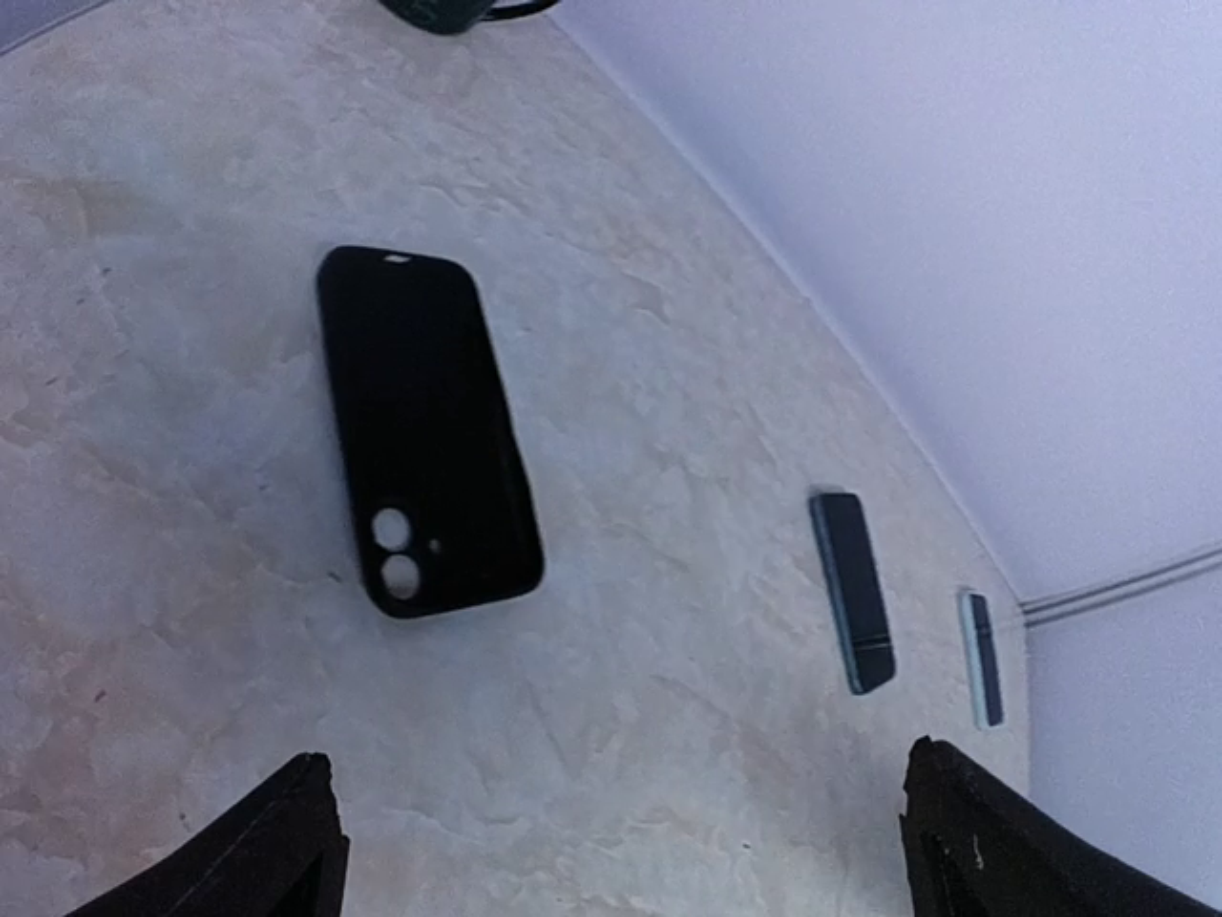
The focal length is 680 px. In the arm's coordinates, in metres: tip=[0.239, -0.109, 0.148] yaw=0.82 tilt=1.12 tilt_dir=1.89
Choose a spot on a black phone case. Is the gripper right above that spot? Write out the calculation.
Black phone case: pixel (422, 411)
Spot straight below the gripper: (305, 764)
Gap right in the image ≈ 0.028 m
Gap up in the image ≈ 0.137 m
Image right, in the arm's axes = (cos(yaw), sin(yaw)) = (cos(0.82), sin(0.82)) = (0.682, 0.731)
Image up, in the arm's axes = (-sin(yaw), cos(yaw)) = (-0.731, 0.682)
Move = gap right * image right + gap up * image up = 0.028 * (0.682, 0.731) + 0.137 * (-0.731, 0.682) = (-0.081, 0.114) m
New position = tip + move = (0.239, -0.109) + (-0.081, 0.114) = (0.158, 0.005) m
Length of the move = sqrt((-0.081)^2 + 0.114^2) = 0.140 m
Lined up (within 0.02 m)? 0.140 >= 0.02, so no
